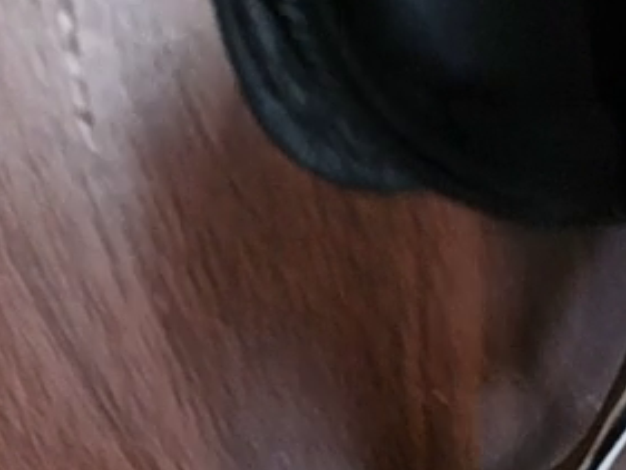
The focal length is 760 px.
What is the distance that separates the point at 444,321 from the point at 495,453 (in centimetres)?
2.4

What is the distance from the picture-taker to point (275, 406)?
8.9 cm

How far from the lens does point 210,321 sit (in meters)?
0.08

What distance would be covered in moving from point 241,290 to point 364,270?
0.52 inches

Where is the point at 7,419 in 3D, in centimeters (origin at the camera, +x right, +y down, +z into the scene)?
(-4.1, 2.5, 9.3)

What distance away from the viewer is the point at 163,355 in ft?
0.28

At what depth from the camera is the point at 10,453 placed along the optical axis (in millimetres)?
97

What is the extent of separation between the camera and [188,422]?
0.09m

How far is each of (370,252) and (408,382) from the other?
0.062 ft

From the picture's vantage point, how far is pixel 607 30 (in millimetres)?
56

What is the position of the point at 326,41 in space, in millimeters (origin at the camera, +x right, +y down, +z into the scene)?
(1, -15, 59)

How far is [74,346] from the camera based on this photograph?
8.6 centimetres

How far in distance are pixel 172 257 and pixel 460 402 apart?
0.125 ft

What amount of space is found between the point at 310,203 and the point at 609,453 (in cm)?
4.4

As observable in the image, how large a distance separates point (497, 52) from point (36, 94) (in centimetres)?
4.3

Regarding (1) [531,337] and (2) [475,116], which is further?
(1) [531,337]

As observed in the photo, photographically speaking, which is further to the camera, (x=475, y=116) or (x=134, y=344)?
(x=134, y=344)

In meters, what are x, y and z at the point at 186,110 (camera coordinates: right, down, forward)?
(-0.012, -0.011, 0.069)

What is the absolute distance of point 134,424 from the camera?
9.2 cm

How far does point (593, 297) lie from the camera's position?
80mm
